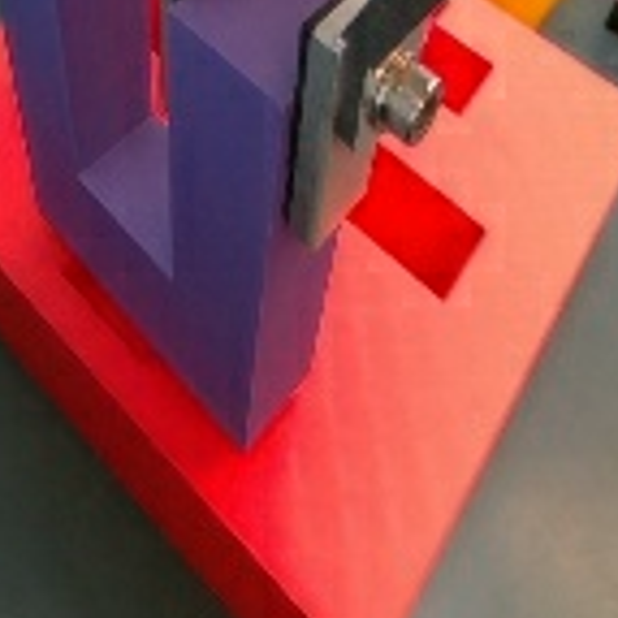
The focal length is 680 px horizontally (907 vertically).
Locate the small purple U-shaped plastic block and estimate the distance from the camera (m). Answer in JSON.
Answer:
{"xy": [179, 131], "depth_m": 0.145}

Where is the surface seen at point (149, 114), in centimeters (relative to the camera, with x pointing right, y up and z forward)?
(-5.0, 4.6, 20.6)

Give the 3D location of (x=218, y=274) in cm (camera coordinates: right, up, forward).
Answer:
(-2.2, 0.6, 16.0)

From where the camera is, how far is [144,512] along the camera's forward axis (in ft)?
0.805

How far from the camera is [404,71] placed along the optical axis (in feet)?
0.381

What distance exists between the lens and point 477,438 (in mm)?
224

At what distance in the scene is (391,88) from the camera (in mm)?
116

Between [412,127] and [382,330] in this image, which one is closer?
[412,127]

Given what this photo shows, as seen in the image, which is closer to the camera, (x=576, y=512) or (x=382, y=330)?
(x=382, y=330)

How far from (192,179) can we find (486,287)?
0.137 m

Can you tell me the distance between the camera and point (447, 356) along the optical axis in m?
0.236

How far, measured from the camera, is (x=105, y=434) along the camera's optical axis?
0.232 m

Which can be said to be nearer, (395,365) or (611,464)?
(395,365)

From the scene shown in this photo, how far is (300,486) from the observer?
20.6 centimetres

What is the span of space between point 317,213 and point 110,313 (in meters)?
0.130

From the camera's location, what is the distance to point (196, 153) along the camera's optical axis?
0.472 feet

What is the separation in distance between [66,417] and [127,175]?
0.096m

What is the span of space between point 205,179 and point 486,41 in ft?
0.683
